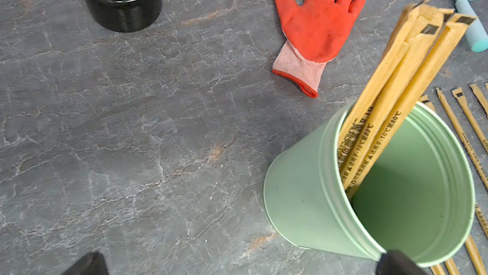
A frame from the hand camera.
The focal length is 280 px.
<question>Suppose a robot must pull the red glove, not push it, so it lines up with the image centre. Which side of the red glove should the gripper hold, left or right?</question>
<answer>left</answer>
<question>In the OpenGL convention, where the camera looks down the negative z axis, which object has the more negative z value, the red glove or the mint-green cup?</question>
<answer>the red glove</answer>
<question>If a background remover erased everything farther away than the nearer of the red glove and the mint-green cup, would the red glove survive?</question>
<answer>no</answer>
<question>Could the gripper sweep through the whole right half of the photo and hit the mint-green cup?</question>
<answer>yes</answer>
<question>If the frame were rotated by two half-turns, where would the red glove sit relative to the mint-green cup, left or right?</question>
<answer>left</answer>
